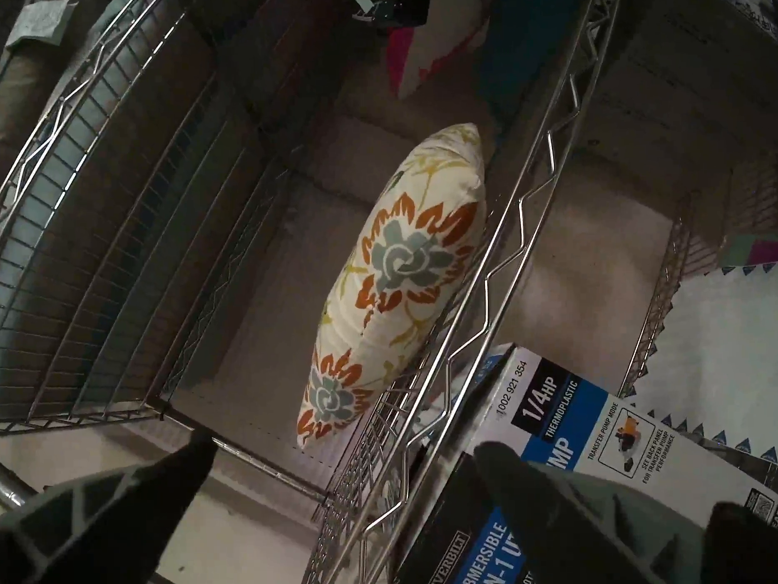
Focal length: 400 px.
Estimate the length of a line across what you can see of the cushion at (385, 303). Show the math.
Real size ≈ 40.6 cm
Endpoints: (315, 439), (476, 129)
Size in pixels = √((476 − 315)² + (439 − 129)²) = 349 px
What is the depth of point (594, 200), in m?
0.770
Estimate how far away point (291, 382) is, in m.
0.843
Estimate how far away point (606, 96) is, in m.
0.592
